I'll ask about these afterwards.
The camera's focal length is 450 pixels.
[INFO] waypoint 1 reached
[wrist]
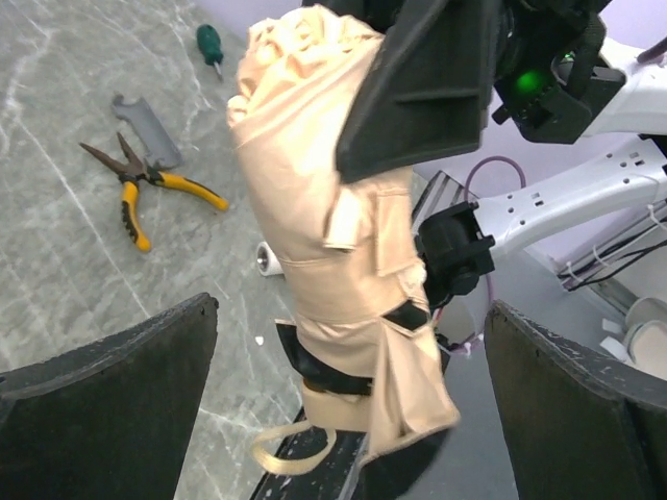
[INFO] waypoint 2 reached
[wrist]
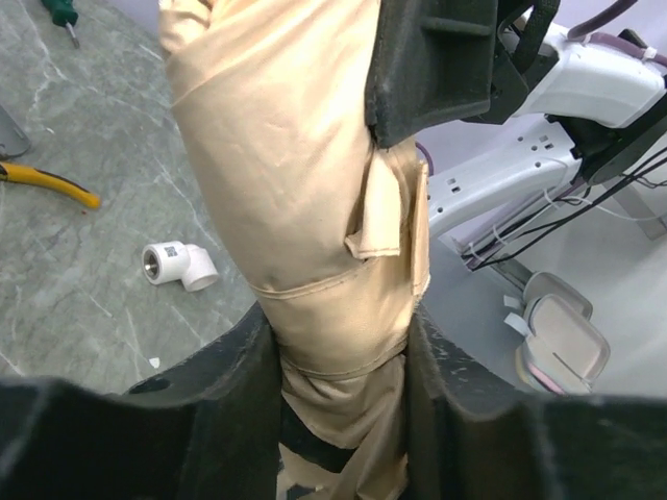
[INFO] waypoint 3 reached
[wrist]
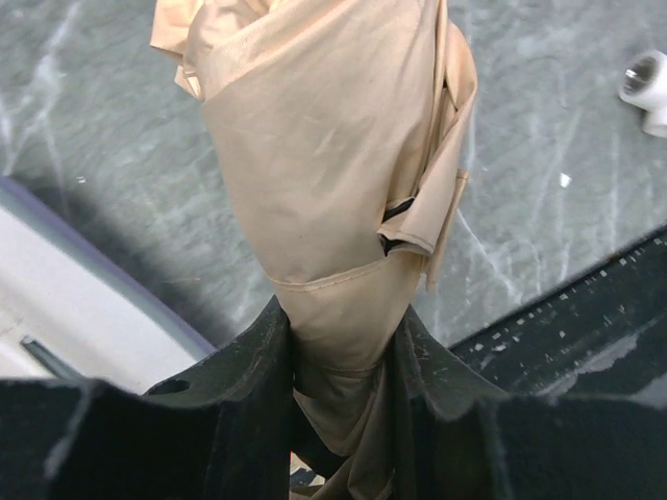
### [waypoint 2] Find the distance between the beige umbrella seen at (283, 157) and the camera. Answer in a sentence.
The beige umbrella seen at (283, 157) has a depth from the camera of 0.082 meters.

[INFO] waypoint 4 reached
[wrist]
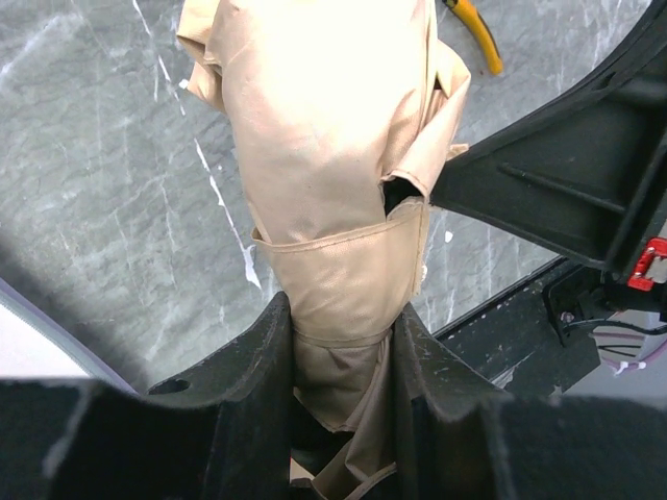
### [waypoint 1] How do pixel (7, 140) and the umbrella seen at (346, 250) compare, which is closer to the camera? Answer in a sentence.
Of the umbrella seen at (346, 250) and pixel (7, 140), the one nearer the lens is the umbrella seen at (346, 250).

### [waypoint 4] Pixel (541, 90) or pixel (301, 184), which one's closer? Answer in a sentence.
Of pixel (301, 184) and pixel (541, 90), nearest the camera position is pixel (301, 184).

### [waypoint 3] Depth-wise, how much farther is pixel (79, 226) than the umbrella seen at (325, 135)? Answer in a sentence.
The depth gap between the umbrella seen at (325, 135) and the farther pixel (79, 226) is 0.187 meters.

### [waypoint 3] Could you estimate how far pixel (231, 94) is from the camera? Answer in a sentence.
Pixel (231, 94) is at a depth of 0.077 meters.

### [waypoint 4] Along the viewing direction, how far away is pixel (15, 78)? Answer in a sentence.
The distance from the camera to pixel (15, 78) is 0.284 meters.

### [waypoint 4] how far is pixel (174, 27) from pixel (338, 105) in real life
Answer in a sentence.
The 3D distance between pixel (338, 105) and pixel (174, 27) comes to 0.277 meters.

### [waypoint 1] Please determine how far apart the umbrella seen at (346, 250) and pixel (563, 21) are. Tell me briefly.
Straight-line distance, the umbrella seen at (346, 250) to pixel (563, 21): 0.199 meters.

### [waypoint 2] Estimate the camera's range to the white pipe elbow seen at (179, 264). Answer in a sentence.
The white pipe elbow seen at (179, 264) has a depth from the camera of 0.431 meters.

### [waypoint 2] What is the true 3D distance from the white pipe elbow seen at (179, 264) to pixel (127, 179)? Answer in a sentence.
Going straight from the white pipe elbow seen at (179, 264) to pixel (127, 179) covers 0.130 meters.

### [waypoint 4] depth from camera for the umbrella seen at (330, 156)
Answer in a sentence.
The distance between the lens and the umbrella seen at (330, 156) is 0.096 meters.

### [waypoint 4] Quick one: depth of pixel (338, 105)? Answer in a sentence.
The z-distance from the camera to pixel (338, 105) is 0.094 meters.

